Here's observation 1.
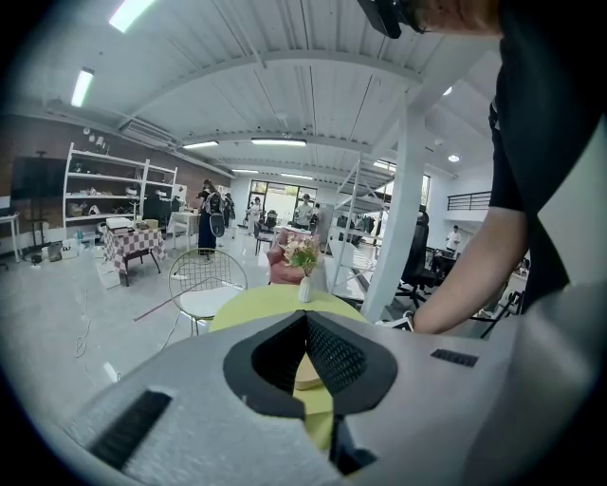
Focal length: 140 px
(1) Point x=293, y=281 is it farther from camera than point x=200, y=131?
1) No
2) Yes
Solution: 1
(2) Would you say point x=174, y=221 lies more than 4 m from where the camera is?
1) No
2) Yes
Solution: 1
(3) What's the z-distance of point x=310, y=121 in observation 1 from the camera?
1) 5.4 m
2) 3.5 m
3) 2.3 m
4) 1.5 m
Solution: 3
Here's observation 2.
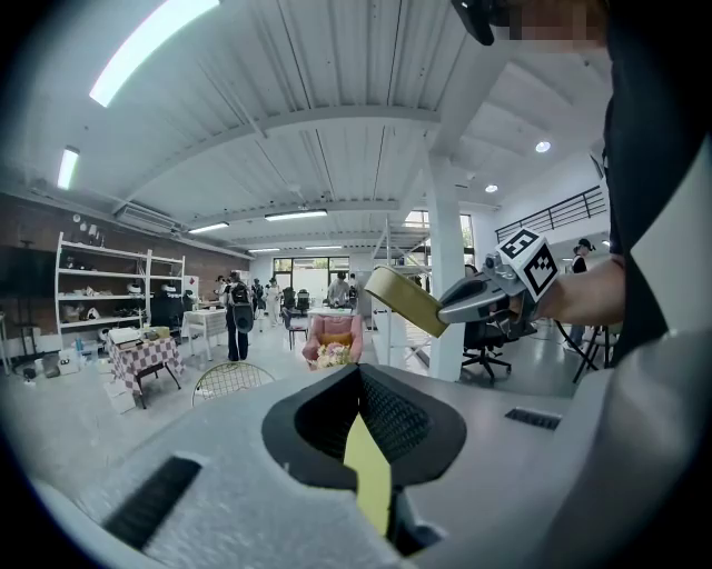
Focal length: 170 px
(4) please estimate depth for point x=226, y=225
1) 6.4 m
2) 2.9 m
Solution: 2
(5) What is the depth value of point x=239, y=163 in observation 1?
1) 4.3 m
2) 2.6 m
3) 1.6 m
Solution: 1
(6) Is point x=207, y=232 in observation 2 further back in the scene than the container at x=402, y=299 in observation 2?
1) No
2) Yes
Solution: 2
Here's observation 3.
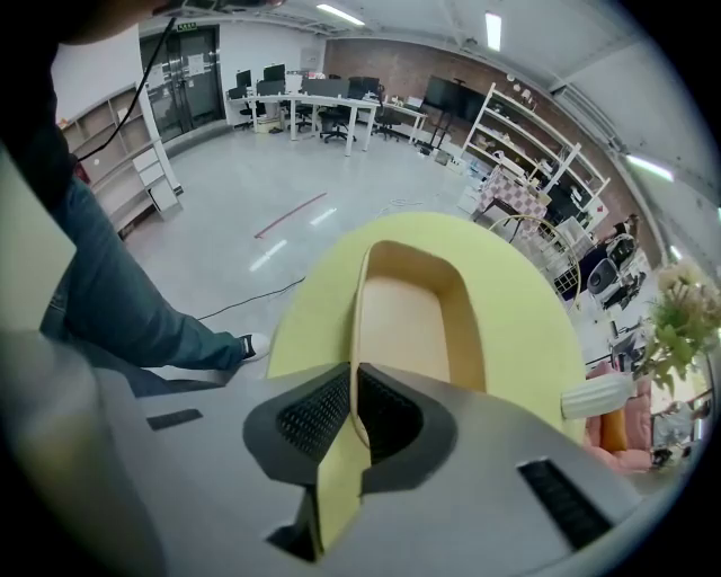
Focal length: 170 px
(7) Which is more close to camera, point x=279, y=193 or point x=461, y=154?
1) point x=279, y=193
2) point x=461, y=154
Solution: 1
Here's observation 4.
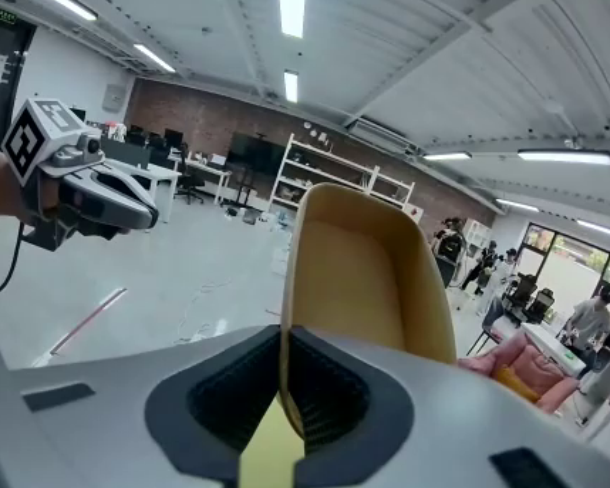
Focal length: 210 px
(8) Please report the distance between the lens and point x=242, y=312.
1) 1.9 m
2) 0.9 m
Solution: 1
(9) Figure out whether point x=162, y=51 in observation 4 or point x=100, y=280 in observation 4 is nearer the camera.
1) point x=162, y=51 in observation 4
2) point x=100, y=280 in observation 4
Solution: 2
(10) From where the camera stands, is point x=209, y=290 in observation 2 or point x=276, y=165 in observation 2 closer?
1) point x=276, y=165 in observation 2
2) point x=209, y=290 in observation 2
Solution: 1
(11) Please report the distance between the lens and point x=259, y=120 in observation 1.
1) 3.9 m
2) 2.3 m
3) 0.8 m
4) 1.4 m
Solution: 2
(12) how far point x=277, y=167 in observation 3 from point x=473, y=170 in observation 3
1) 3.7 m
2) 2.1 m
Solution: 1
